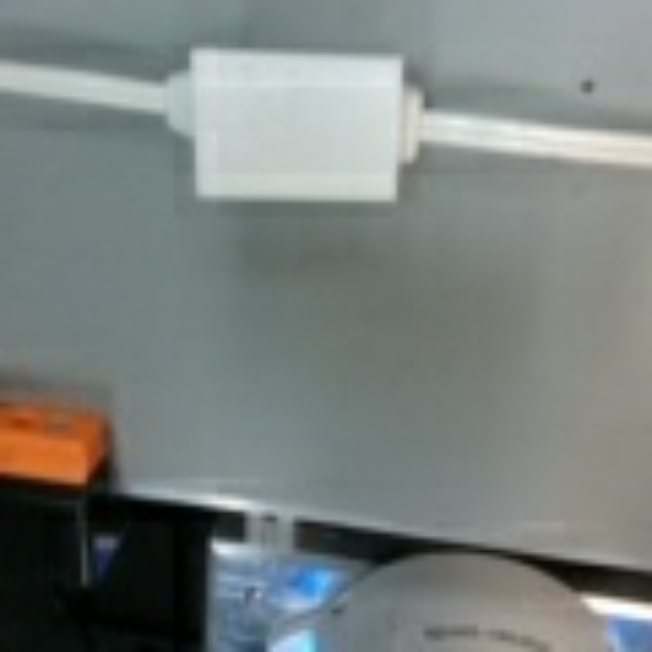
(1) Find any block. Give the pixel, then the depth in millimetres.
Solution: [296, 122], 175mm
